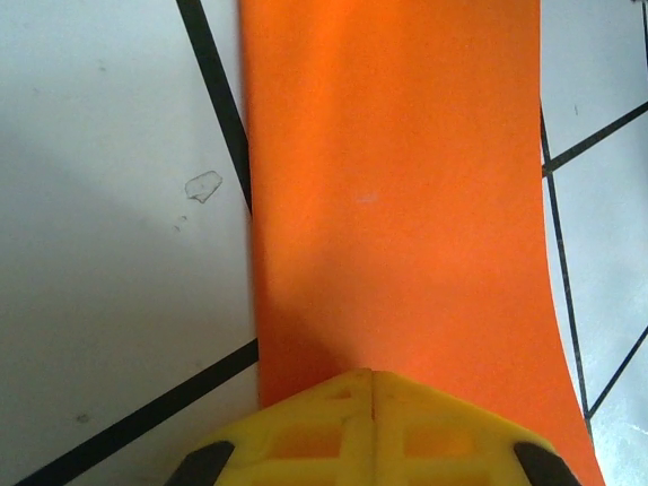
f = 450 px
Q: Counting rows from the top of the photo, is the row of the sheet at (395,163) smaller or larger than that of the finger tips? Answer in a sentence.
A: The row number is smaller for the sheet at (395,163).
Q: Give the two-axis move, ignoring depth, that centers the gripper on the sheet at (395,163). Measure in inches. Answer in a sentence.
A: To aim the arm at the sheet at (395,163), jog it 0.3 inches to the right and 1.7 inches up.
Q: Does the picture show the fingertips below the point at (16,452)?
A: No.
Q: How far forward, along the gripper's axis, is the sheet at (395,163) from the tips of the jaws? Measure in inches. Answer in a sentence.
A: Only counting the approach direction, the sheet at (395,163) is forward of the fingertip plane by 1.1 inches.
